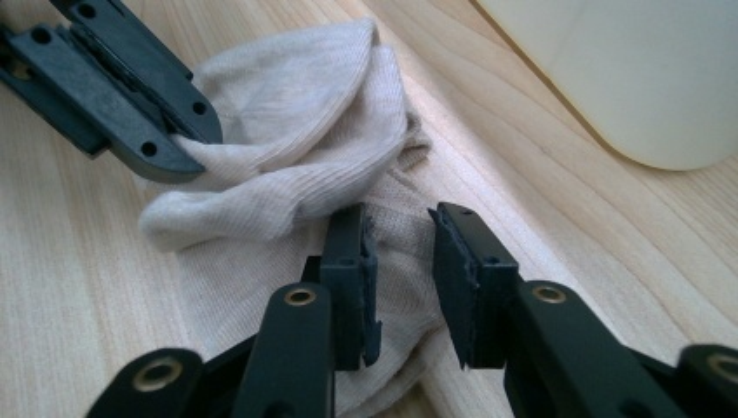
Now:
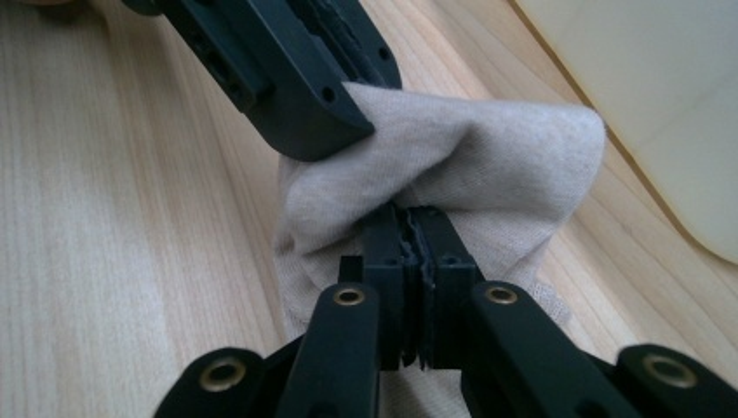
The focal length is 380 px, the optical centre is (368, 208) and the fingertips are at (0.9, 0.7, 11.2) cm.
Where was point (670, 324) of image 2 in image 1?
[590, 236]
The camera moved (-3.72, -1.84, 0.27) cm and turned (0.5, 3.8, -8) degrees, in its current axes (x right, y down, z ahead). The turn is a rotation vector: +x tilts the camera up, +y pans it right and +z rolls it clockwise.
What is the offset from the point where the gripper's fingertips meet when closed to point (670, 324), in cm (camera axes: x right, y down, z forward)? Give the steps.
Same point in image 1: (590, 236)
Lens distortion: small
With the camera's turn undone = (590, 236) rotated by (-0.5, -3.8, 8) degrees = (552, 266)
Shift in x = 552 - 670 = -118 px
Pixels from centre = 552 - 368 = 184 px
Depth = (focal length · move right - pixels from centre · move ahead) / shift = (380 · (-3.72) - 184 · 0.27) / (-118) = (-1413.6 - 49.68) / (-118) = -1463.28 / (-118) = 12.4 cm
Right of the camera = (x - centre x) · depth / focal length = (670 - 368) · 12.4 / 380 = 9.9 cm
Down from the camera = (y - centre y) · depth / focal length = (324 - 208) · 12.4 / 380 = 3.8 cm
From the fingertips = (right, down, depth) - fingertips = (9.9, 3.8, 12.4) - (0.9, 0.7, 11.2) = (9.0, 3.1, 1.2) cm
Between the fingers? no
